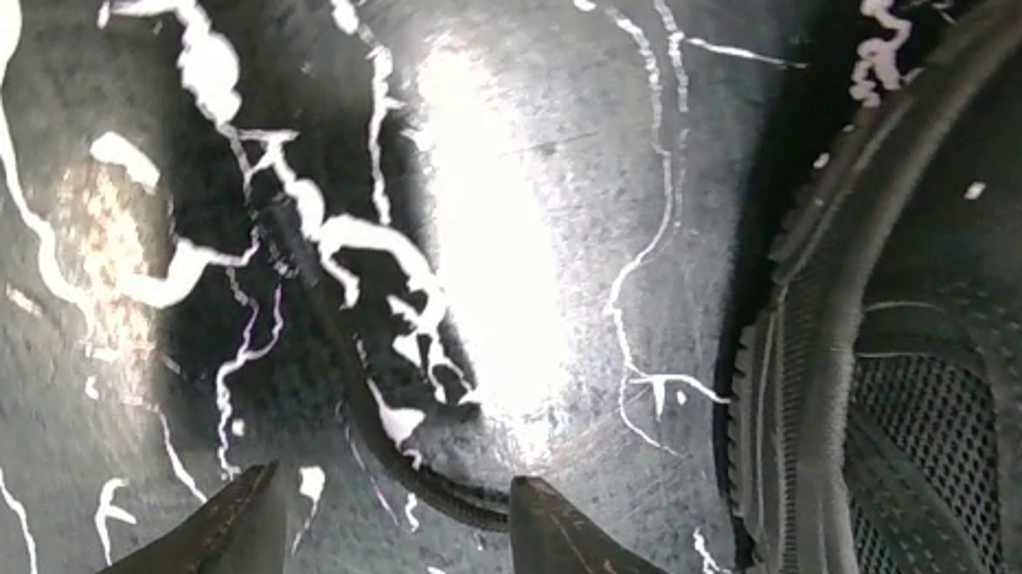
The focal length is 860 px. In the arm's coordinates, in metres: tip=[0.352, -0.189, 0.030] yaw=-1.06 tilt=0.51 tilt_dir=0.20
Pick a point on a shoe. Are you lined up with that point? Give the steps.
Shoe: at (920, 450)
Where the gripper would land: (387, 447)
Gap right in the picture ≈ 0.077 m
Gap up in the picture ≈ 0.015 m
Picture right, in the arm's axes = (cos(yaw), sin(yaw)) = (cos(-1.06), sin(-1.06)) = (0.489, -0.872)
Picture up, in the arm's axes = (-sin(yaw), cos(yaw)) = (0.872, 0.489)
Move = gap right * picture right + gap up * picture up = 0.077 * (0.489, -0.872) + 0.015 * (0.872, 0.489) = (0.051, -0.060) m
New position = tip + move = (0.352, -0.189) + (0.051, -0.060) = (0.403, -0.249) m
Length of the move = sqrt(0.051^2 + (-0.060)^2) = 0.079 m
Lined up (within 0.02 m)? 0.079 >= 0.02, so no
